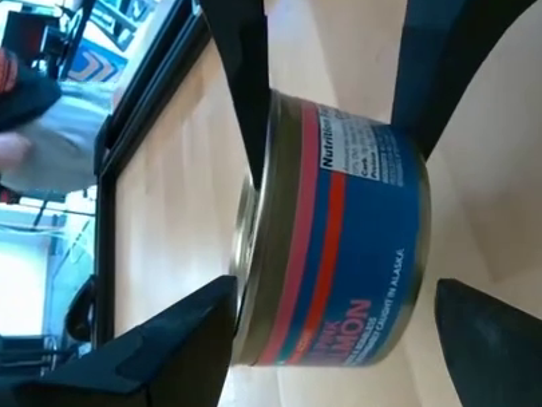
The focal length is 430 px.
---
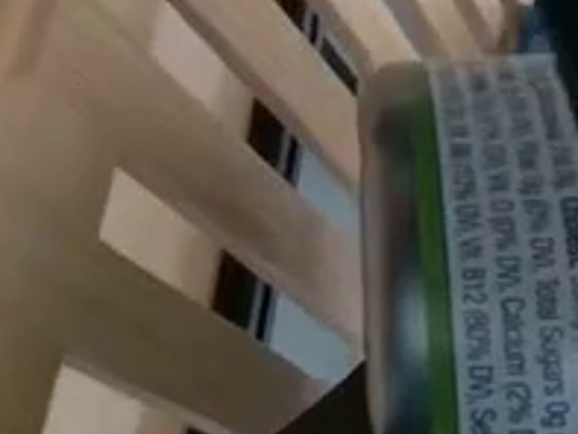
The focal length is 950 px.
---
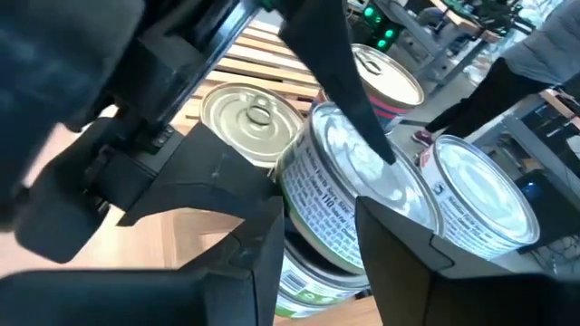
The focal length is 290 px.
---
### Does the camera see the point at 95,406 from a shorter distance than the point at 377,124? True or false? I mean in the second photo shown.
false

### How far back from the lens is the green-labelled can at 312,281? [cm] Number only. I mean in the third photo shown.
14

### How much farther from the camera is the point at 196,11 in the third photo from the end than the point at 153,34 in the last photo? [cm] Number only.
31

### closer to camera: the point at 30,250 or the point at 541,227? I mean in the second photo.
point at 541,227

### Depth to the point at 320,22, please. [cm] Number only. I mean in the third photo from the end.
28

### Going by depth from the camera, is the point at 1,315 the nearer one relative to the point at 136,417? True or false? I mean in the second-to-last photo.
true

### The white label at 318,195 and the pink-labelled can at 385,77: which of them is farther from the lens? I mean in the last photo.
pink-labelled can

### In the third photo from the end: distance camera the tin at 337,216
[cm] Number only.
10

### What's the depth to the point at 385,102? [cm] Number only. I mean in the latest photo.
25

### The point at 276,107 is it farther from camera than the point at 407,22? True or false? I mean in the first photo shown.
false

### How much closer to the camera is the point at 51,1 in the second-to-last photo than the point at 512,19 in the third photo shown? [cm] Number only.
244

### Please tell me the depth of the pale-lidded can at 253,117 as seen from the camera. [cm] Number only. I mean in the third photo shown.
22

